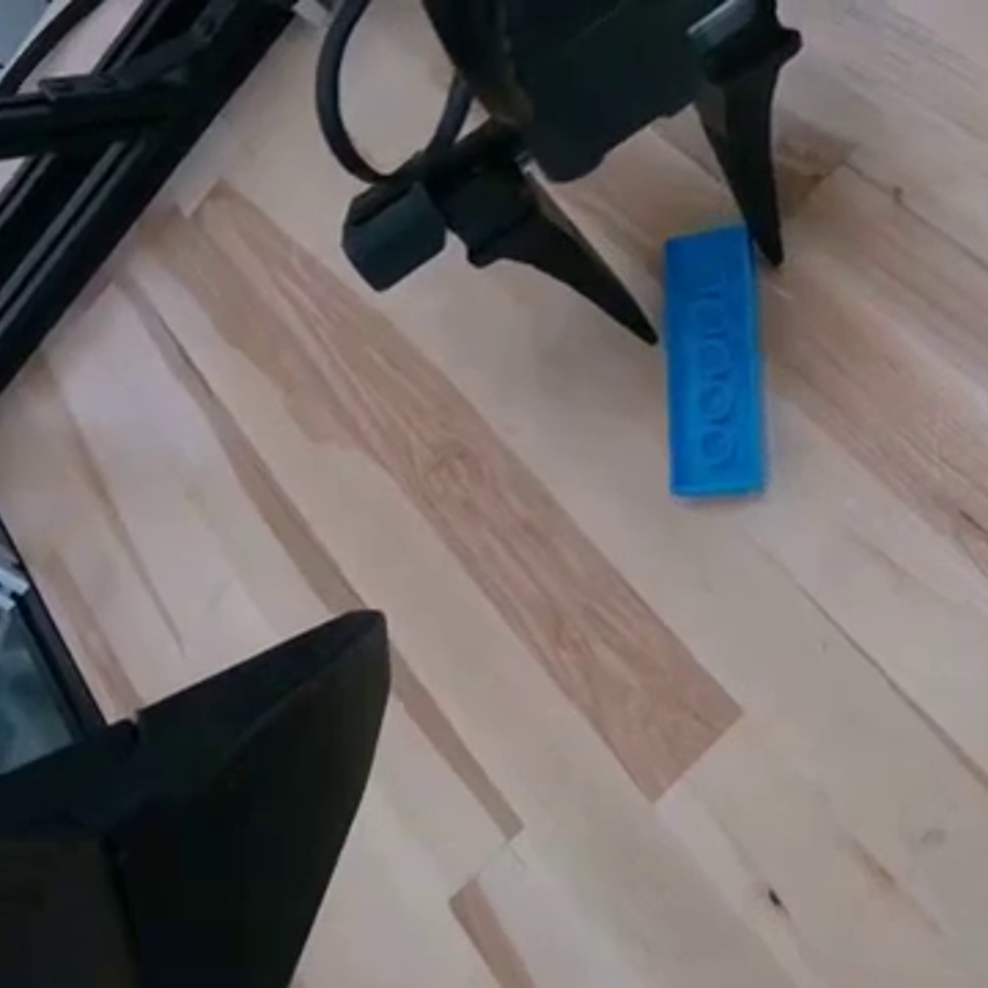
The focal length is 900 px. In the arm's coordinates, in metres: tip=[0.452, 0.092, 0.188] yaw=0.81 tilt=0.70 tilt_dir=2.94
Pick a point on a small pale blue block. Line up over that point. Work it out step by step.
Small pale blue block: at (712, 284)
Going straight down, the gripper lands at: (914, 680)
Error right in the picture ≈ -0.059 m
Error up in the picture ≈ 0.139 m
Picture right, in the arm's axes = (cos(yaw), sin(yaw)) = (cos(0.81), sin(0.81)) = (0.689, 0.724)
Picture up, in the arm's axes = (-sin(yaw), cos(yaw)) = (-0.724, 0.689)
Move = error right * picture right + error up * picture up = -0.059 * (0.689, 0.724) + 0.139 * (-0.724, 0.689) = (-0.141, 0.053) m
Target = tip + move = (0.452, 0.092) + (-0.141, 0.053) = (0.311, 0.145) m
Length of the move = sqrt((-0.141)^2 + 0.053^2) = 0.151 m
Lined up before moving (within 0.02 m)? 0.151 >= 0.02, so no
